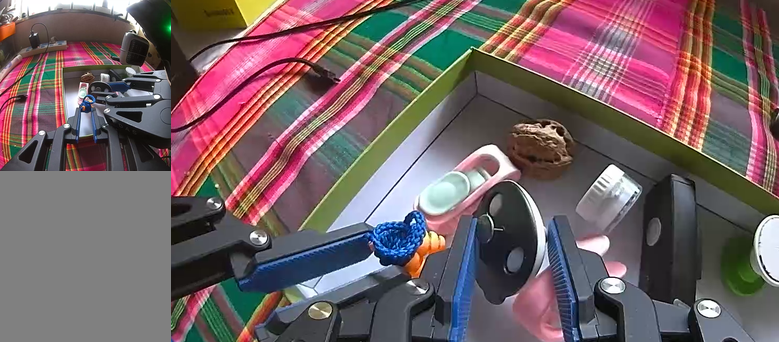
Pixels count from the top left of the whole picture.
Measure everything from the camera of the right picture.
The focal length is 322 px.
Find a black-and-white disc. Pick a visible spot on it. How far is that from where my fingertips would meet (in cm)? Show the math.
Where the fingertips would meet: at (513, 232), depth ≈ 12.9 cm
Black-and-white disc: at (510, 244), depth ≈ 10.8 cm
Forward = object depth - fingertip depth = 10.8 - 12.9 = -2.1 cm
Right of the fingertips ≈ -0.1 cm
Down from the fingertips ≈ -0.2 cm
Total distance = √(forward² + right² + down²) = √((-2.1)² + (-0.1)² + (-0.2)²) = 2.1 cm
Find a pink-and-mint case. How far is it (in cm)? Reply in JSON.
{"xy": [460, 189], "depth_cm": 13.0}
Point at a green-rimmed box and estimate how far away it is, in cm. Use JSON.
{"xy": [387, 134], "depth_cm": 13.3}
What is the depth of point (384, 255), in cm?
9.9
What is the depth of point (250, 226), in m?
0.09
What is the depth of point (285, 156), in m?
0.17
